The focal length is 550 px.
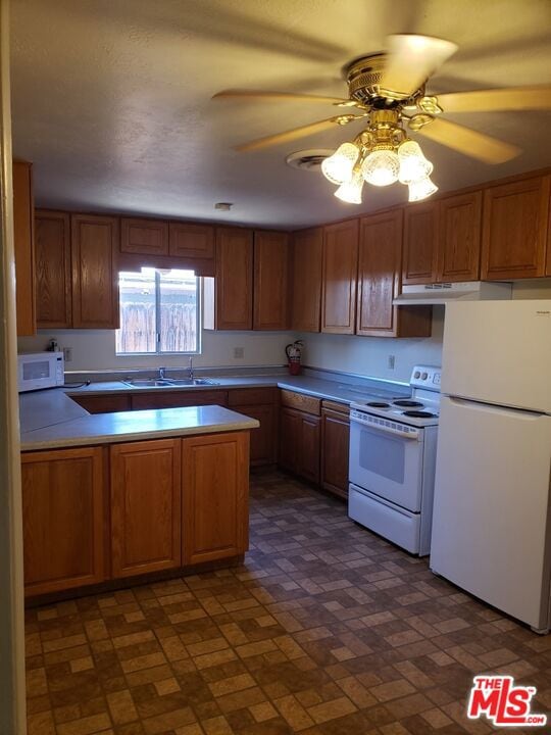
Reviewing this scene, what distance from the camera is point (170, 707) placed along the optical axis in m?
2.07

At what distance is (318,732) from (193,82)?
7.63 feet

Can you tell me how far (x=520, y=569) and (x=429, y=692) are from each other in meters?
0.82

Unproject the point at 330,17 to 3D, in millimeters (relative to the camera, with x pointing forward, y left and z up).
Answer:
(1450, -145, 928)

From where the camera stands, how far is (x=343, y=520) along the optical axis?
4.04 meters

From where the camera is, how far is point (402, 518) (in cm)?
348

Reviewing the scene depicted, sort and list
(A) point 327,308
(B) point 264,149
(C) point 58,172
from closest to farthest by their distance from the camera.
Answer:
(B) point 264,149 → (C) point 58,172 → (A) point 327,308

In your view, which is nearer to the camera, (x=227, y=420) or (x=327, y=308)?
(x=227, y=420)

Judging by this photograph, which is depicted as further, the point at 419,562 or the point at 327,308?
the point at 327,308

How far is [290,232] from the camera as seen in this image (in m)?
5.26

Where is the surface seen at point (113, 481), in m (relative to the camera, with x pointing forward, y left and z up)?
(2.88, 0.85, -0.60)

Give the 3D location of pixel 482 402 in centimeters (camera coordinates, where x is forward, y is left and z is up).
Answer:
(286, -108, -18)

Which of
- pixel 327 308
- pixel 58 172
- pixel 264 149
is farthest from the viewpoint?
pixel 327 308

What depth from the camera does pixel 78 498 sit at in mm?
2805

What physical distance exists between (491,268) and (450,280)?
32cm

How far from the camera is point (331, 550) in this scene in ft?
11.5

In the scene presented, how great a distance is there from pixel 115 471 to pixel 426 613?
1.76m

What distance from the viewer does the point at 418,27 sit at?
1498mm

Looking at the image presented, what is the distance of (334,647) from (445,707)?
535mm

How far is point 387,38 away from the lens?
4.83 feet

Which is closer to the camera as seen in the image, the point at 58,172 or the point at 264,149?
the point at 264,149

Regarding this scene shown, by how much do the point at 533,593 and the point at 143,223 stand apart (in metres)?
3.83

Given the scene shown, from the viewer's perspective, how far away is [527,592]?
2646 mm
